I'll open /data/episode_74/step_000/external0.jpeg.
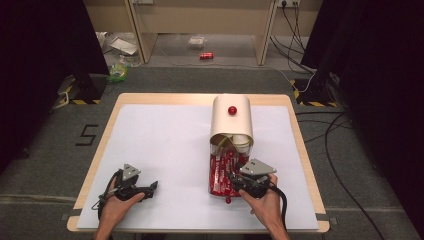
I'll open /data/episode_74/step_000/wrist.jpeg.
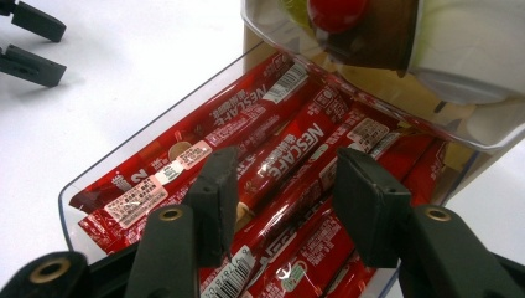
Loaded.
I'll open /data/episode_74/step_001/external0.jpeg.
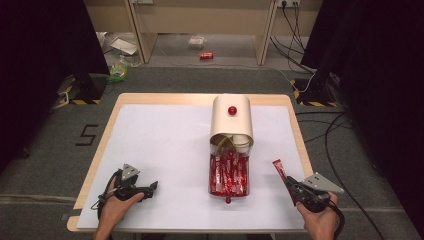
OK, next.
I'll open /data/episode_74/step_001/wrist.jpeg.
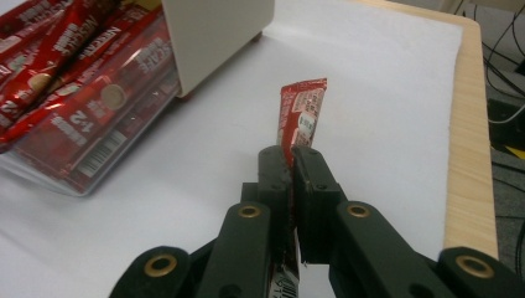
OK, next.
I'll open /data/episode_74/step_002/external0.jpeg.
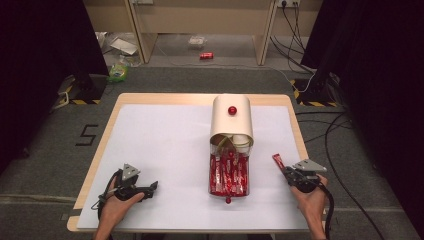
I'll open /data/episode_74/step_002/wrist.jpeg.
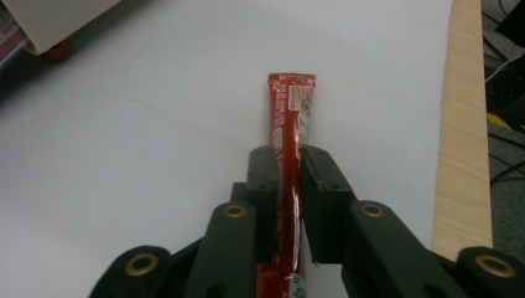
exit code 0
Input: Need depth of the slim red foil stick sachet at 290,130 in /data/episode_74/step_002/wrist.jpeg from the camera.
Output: 4.4 inches
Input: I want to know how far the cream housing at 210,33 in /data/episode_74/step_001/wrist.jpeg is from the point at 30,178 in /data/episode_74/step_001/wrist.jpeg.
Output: 6.1 inches
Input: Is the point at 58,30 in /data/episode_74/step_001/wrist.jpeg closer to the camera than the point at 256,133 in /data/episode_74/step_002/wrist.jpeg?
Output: no
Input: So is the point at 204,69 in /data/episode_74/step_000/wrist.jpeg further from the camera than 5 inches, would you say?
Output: yes
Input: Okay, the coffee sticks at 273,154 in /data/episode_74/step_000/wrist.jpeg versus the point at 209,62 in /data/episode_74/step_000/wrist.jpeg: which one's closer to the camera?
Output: the coffee sticks at 273,154 in /data/episode_74/step_000/wrist.jpeg
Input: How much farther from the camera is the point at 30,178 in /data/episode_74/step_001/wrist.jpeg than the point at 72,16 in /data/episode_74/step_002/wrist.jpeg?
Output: 0.9 inches
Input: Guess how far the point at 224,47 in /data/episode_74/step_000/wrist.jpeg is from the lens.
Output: 12.2 inches
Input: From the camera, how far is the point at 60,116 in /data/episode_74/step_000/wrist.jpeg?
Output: 8.9 inches
